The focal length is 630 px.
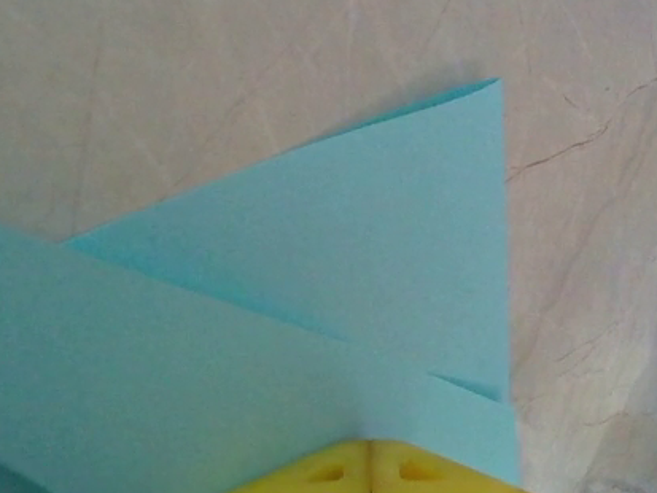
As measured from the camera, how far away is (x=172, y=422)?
69 millimetres

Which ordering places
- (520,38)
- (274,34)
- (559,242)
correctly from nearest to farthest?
(274,34)
(520,38)
(559,242)

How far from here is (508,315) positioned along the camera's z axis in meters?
0.117

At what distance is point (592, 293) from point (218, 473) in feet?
0.335

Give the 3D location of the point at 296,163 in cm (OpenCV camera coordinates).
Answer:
(-0.4, -1.0, 7.4)

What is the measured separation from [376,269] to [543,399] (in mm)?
70

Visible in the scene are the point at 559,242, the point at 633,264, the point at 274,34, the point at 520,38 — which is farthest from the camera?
the point at 633,264

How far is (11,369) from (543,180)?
9.3 cm

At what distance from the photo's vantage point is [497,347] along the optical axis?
0.115 metres

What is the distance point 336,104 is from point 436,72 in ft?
0.065

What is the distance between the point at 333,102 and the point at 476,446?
0.239 feet

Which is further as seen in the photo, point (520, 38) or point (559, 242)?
point (559, 242)

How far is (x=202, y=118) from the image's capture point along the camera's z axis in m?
0.065

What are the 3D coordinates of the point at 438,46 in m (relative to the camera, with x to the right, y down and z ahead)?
(0.016, -0.028, 0.087)

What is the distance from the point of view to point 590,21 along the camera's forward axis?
0.114m

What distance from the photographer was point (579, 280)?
136 millimetres

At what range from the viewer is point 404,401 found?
3.84 inches

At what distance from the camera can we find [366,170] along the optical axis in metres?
0.082

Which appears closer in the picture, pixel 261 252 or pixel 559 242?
pixel 261 252

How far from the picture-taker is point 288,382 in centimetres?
8.0

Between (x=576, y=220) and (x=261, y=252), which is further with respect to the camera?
(x=576, y=220)

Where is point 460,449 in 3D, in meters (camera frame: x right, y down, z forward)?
(0.024, 0.037, 0.112)
